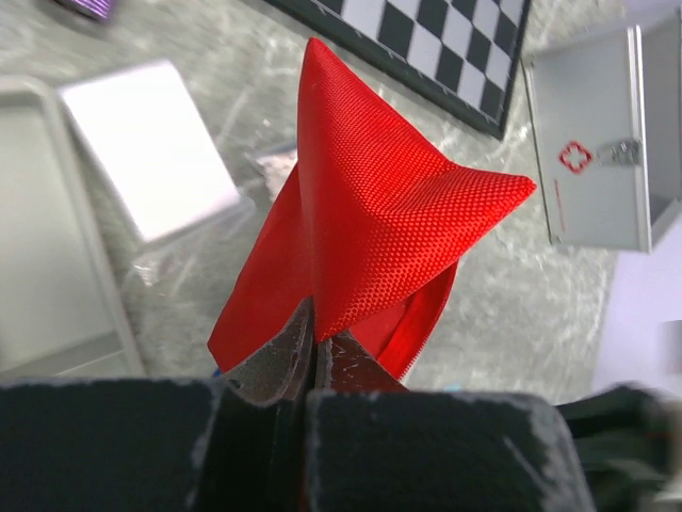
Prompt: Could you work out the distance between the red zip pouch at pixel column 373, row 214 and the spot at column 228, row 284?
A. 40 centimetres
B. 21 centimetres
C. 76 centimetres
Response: B

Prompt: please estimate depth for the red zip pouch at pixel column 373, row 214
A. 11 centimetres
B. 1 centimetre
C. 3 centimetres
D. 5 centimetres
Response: A

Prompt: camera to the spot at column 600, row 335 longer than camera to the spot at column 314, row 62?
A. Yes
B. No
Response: A

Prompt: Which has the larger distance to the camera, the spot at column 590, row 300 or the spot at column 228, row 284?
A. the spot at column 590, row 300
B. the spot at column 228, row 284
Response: A

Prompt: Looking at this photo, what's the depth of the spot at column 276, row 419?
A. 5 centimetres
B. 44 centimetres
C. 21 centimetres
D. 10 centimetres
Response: A

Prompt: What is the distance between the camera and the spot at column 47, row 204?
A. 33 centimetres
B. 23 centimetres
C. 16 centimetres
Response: B

